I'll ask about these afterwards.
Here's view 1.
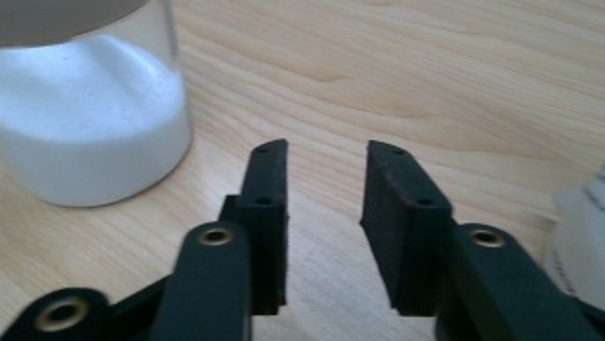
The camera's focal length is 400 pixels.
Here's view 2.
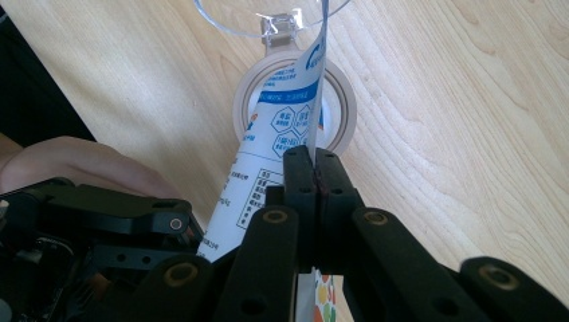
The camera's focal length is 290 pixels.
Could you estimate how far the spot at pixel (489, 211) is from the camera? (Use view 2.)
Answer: approx. 290 millimeters
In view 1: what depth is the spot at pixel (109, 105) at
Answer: approx. 130 millimeters
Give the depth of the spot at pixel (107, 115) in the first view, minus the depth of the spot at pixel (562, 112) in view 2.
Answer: -155 millimeters
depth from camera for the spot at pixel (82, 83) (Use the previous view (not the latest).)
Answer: approx. 120 millimeters
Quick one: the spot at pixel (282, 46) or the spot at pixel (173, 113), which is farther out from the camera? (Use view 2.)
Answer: the spot at pixel (173, 113)
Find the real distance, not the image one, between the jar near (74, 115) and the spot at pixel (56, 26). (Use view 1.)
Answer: approx. 32 millimeters
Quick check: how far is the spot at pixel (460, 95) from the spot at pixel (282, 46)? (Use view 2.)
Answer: approx. 201 millimeters
